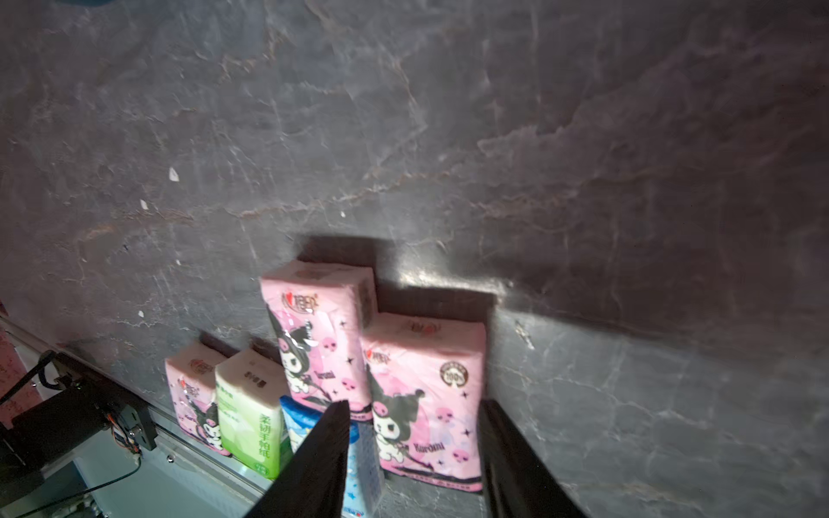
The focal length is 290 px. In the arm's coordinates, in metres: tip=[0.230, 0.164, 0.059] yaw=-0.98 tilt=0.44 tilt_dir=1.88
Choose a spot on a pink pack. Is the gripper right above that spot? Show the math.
Pink pack: at (425, 385)
Spot straight below the gripper: (436, 369)
Offset right in the image ~ -0.005 m
Offset up in the image ~ -0.009 m
Image right, in the arm's axes = (cos(yaw), sin(yaw)) = (cos(-0.98), sin(-0.98)) = (0.557, -0.830)
Image up, in the arm's axes = (-sin(yaw), cos(yaw)) = (0.830, 0.557)
Move = offset right * image right + offset up * image up = -0.005 * (0.557, -0.830) + (-0.009) * (0.830, 0.557) = (-0.010, -0.001) m
New position = tip + move = (0.230, 0.164) + (-0.010, -0.001) = (0.220, 0.163) m
Length of the move = sqrt((-0.010)**2 + (-0.001)**2) = 0.010 m
Lined up (within 0.02 m)? 0.010 < 0.02, so yes
